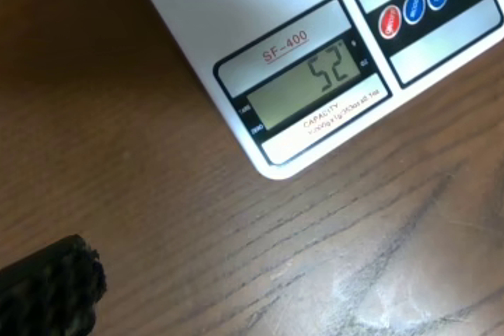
For my lab report, what is the width of the display at pixel (325, 72)? Answer: 1.9 cm
Depth reading at the scale at pixel (322, 24)? Answer: 21.0 cm
Tell me the distance from the camera to the display at pixel (325, 72). Answer: 21.2 cm
